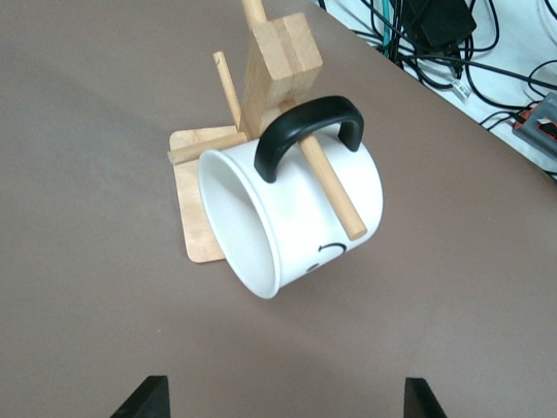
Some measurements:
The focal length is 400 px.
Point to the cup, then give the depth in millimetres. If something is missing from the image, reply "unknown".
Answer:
<293, 218>, 215 millimetres
